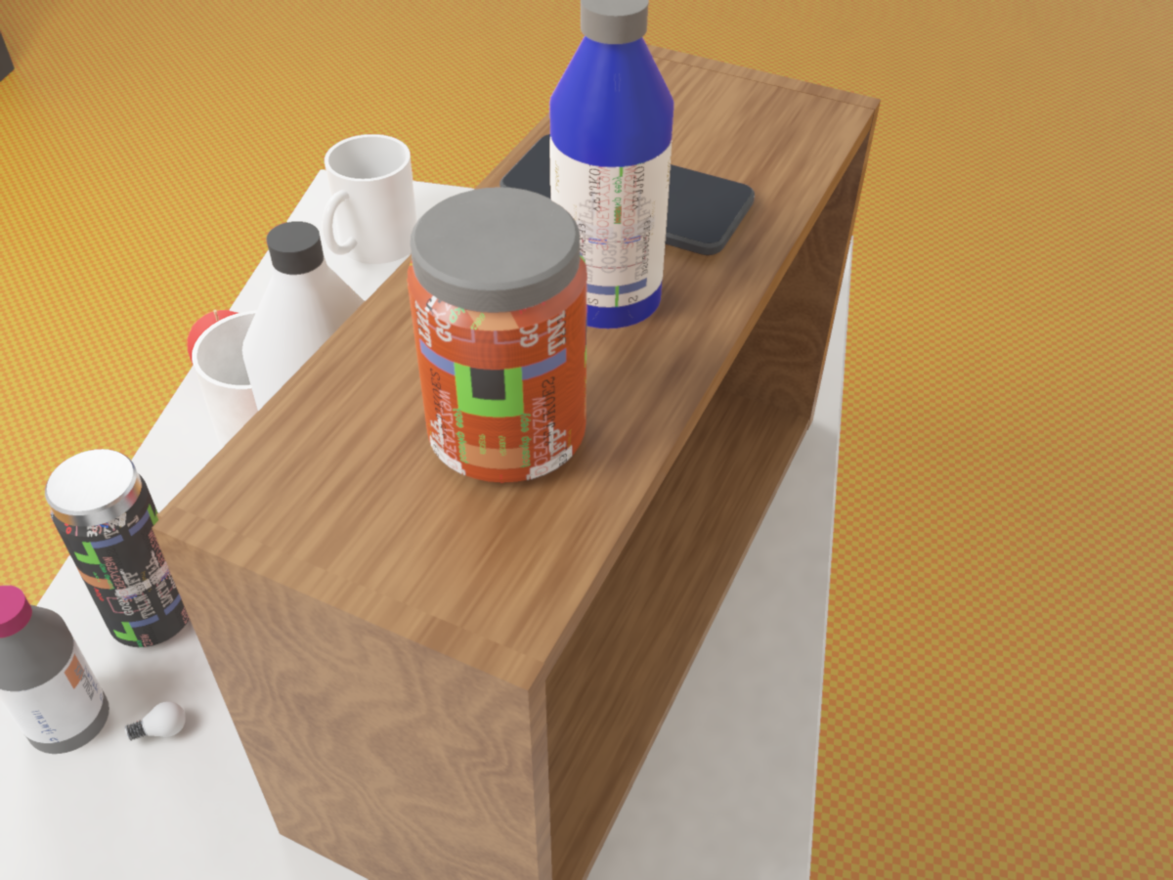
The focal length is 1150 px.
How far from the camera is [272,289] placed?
2.184ft

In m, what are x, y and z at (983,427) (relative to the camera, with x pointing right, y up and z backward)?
(0.639, 0.020, -1.847)

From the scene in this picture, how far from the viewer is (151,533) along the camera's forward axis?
763 mm

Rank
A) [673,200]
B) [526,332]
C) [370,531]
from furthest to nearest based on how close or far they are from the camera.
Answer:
[673,200], [370,531], [526,332]

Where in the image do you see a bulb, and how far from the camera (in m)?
(158, 722), 0.762 m

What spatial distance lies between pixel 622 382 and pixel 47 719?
0.449 m

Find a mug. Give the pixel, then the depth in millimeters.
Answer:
(369,203), 1089 millimeters

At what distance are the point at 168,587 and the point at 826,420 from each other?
1.794 feet

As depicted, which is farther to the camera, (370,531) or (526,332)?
(370,531)

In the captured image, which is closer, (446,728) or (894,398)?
(446,728)

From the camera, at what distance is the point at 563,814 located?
28.57 inches

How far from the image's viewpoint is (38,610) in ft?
2.352

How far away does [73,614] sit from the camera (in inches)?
33.33

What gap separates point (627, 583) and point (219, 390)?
33.9 cm

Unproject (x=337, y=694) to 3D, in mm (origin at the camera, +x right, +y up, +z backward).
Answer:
(-117, -120, -541)

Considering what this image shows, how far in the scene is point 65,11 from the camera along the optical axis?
2822mm

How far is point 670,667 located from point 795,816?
129 mm

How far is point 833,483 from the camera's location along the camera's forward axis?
0.942 metres

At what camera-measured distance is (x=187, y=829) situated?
0.732 metres
